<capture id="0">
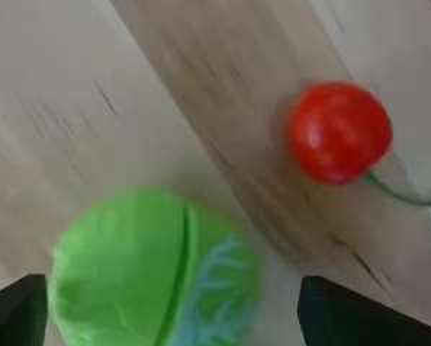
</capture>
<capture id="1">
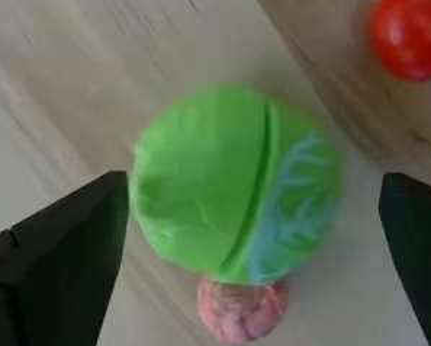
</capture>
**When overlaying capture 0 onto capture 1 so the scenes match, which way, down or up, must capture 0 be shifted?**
up

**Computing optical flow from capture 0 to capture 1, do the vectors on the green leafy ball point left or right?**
right

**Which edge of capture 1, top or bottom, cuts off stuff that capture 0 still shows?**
top

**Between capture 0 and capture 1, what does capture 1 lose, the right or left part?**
right

